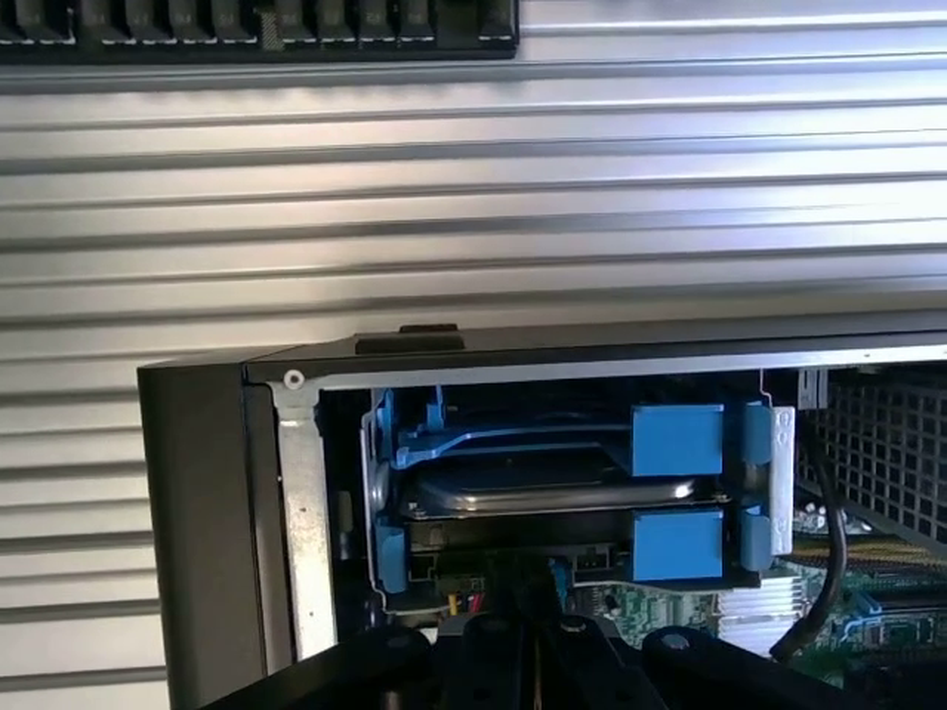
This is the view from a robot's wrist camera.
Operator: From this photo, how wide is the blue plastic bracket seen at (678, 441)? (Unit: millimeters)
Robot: My estimate is 26 millimeters.
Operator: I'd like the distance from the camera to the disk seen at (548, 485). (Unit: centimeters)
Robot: 17.7 centimeters from the camera.
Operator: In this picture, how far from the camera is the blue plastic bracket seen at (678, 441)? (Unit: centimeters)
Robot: About 16.6 centimeters.
